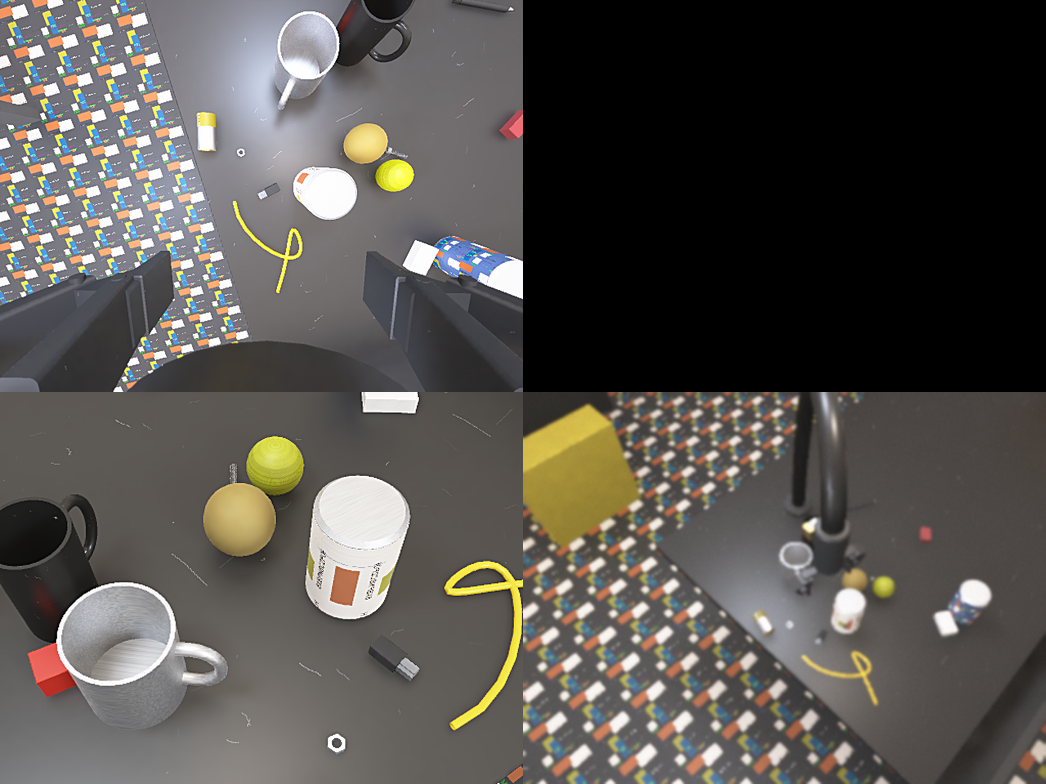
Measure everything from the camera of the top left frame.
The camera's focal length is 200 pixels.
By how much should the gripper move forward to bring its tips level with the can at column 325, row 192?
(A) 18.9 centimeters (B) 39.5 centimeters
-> A
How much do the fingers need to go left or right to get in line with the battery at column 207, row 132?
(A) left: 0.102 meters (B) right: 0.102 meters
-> A
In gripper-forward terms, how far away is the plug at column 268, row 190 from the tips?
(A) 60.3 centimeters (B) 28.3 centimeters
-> B
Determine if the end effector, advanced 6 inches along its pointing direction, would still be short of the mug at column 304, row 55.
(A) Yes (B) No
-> A
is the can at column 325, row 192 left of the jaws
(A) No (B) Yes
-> A
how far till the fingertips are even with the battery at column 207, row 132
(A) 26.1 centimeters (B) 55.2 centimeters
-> A
